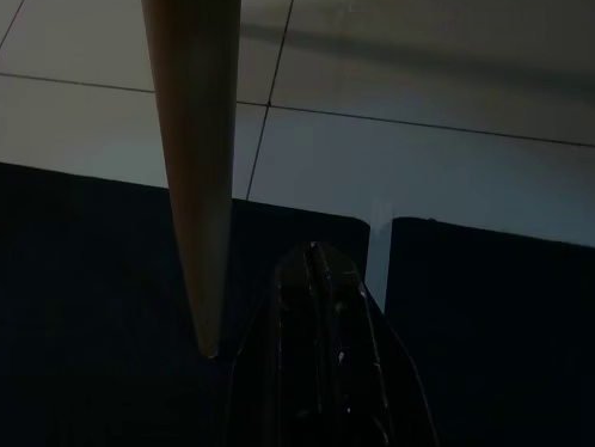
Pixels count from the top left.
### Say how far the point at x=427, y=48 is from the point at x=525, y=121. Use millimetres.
219 mm

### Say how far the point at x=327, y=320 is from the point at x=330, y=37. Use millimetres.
911 mm

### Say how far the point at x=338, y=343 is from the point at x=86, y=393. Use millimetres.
753 mm

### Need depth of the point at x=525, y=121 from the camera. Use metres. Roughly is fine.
0.85 m

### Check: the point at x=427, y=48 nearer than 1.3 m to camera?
yes

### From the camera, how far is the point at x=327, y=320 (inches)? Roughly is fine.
3 in

